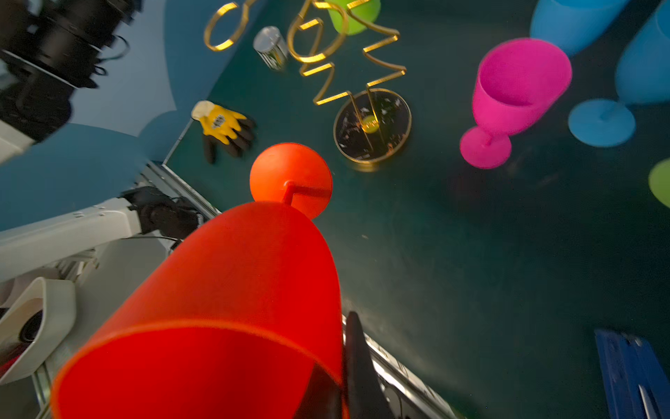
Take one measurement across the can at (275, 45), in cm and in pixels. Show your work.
True span ≈ 7.1 cm
Opposite edges: (261, 57), (284, 39)
Span in pixels = √((284 − 261)² + (57 − 39)²) = 29 px
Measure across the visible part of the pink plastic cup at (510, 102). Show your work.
True span ≈ 8.2 cm
Opposite edges: (477, 74), (534, 123)
Span in pixels = √((534 − 477)² + (123 − 74)²) = 75 px
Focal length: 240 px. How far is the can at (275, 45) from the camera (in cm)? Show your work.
Depth = focal length × true span / span in pixels = 240 × 7.1 / 29 = 58.8 cm
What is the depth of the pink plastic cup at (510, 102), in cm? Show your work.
Depth = focal length × true span / span in pixels = 240 × 8.2 / 75 = 26.2 cm
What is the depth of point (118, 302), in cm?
58.9
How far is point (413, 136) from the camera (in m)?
0.449
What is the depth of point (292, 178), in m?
0.156
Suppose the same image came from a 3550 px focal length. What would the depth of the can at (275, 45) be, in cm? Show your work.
Depth = focal length × true span / span in pixels = 3550 × 7.1 / 29 = 869.1 cm
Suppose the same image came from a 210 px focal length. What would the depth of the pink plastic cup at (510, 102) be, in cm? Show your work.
Depth = focal length × true span / span in pixels = 210 × 8.2 / 75 = 23.0 cm
